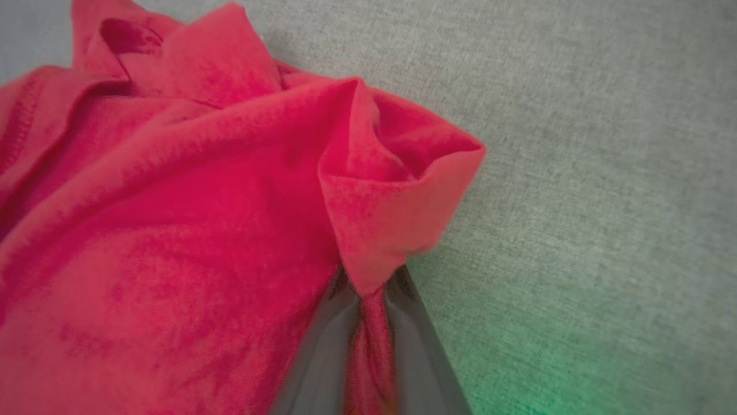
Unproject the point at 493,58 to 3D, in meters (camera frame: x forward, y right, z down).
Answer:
(0.102, 0.045, -0.054)

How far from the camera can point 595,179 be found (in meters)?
0.085

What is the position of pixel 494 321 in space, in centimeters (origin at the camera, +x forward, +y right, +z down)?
(8.2, 3.7, 3.3)

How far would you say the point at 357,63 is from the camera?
0.369 ft

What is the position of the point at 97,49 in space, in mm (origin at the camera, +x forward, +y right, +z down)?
(114, -116, -67)

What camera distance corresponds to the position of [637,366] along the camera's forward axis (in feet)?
0.238

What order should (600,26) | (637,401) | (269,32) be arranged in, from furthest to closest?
(269,32) → (600,26) → (637,401)

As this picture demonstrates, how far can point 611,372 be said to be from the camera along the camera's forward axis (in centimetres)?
7.3

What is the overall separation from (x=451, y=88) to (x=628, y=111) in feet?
0.186

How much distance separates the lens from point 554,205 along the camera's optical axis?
0.085m

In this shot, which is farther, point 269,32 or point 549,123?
point 269,32

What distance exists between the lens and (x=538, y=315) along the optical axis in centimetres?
8.0

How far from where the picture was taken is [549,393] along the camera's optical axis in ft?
0.248

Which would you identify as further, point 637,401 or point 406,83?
point 406,83

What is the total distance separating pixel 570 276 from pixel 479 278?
2.5 centimetres

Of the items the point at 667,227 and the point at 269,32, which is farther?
the point at 269,32

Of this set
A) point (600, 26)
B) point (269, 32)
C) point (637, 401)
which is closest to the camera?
point (637, 401)

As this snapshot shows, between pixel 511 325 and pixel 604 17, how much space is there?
0.375 ft

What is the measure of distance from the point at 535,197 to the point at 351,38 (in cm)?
9.4

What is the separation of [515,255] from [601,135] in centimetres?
4.8

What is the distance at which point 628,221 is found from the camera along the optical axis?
8.0 centimetres

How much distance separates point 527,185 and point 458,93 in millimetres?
40

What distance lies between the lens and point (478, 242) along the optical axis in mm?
87
